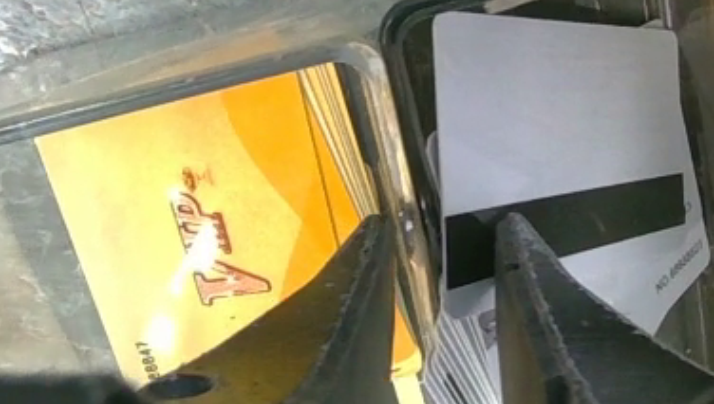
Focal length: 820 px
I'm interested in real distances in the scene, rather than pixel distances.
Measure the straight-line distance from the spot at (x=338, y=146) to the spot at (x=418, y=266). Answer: 1.6 inches
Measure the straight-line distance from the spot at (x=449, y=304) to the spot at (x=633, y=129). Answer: 2.2 inches
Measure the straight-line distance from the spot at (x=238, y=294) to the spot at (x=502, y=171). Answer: 2.9 inches
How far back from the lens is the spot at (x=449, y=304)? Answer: Looks like 5.7 inches.
